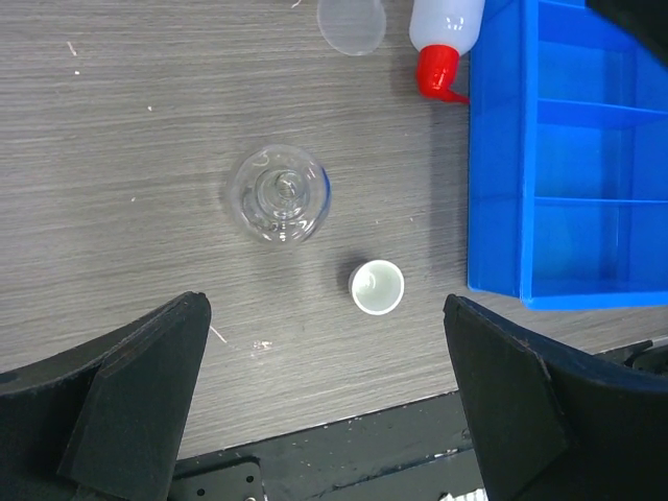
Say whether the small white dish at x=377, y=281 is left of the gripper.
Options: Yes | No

No

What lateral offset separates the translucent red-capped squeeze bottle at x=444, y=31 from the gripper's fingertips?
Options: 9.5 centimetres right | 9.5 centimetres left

9.5 centimetres right

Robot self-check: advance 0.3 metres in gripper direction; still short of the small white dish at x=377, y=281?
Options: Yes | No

No

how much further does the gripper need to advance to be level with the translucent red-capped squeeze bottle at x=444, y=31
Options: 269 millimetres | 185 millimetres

269 millimetres

